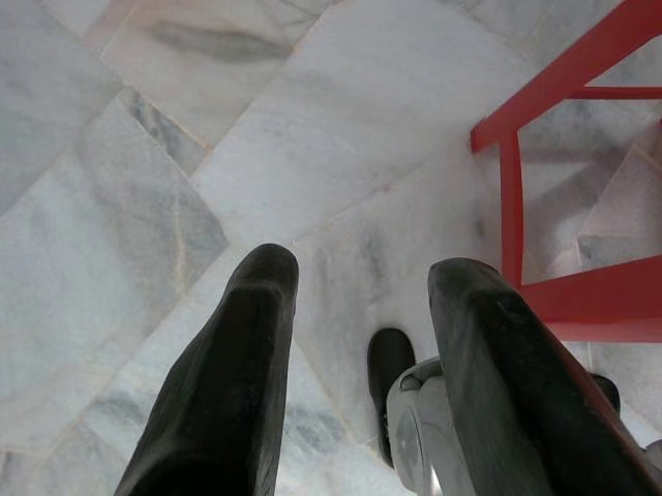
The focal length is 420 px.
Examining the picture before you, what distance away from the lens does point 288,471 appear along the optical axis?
0.625m

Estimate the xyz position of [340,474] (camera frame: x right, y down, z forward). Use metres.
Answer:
(0.016, 0.336, 0.620)

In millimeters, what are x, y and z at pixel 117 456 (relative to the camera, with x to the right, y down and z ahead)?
(-328, 322, 646)

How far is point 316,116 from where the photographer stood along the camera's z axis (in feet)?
2.247

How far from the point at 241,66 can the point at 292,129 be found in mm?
142

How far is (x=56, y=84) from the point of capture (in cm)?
72.2

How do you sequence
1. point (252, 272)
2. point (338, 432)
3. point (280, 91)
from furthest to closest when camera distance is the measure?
1. point (280, 91)
2. point (338, 432)
3. point (252, 272)

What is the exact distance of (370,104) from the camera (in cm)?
68.2

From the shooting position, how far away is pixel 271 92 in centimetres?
69.4

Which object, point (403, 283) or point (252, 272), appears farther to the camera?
point (403, 283)

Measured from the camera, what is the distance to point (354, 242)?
0.658m

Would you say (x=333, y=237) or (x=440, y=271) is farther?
(x=333, y=237)

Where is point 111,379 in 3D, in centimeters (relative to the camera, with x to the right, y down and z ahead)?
(-34.4, 20.7, 65.9)

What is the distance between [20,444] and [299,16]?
826 millimetres

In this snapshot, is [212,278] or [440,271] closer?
[440,271]

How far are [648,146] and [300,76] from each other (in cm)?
56.3

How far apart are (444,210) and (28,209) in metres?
0.683

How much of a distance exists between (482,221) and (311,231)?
0.873ft

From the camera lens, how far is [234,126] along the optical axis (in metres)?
0.691

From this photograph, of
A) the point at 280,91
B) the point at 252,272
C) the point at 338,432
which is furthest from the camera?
the point at 280,91

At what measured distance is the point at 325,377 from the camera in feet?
2.089

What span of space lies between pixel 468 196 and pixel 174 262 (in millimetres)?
476

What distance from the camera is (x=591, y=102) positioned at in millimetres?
666
